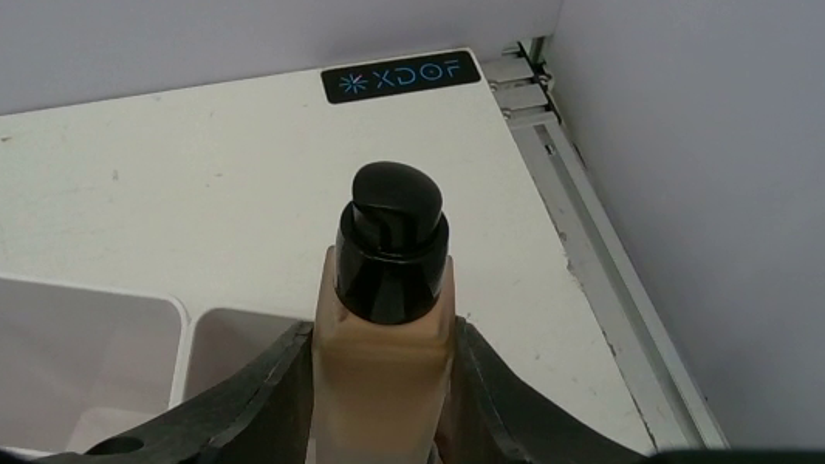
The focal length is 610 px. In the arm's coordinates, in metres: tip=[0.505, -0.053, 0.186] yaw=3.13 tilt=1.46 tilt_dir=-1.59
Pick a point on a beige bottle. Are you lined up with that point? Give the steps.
Beige bottle: at (381, 426)
Where the gripper would land if it went straight down: (383, 339)
Gap right in the picture ≈ -0.001 m
Gap up in the picture ≈ -0.017 m
Picture right, in the arm's axes = (cos(yaw), sin(yaw)) = (cos(3.13), sin(3.13)) = (-1.000, 0.012)
Picture up, in the arm's axes = (-sin(yaw), cos(yaw)) = (-0.012, -1.000)
Move = gap right · picture right + gap up · picture up = -0.001 · (-1.000, 0.012) + (-0.017) · (-0.012, -1.000) = (0.001, 0.017) m
Target = tip + move = (0.505, -0.053) + (0.001, 0.017) = (0.506, -0.036) m
Distance to move = √(0.001² + 0.017²) = 0.017 m
Lined up (within 0.02 m)? 0.017 < 0.02, so yes
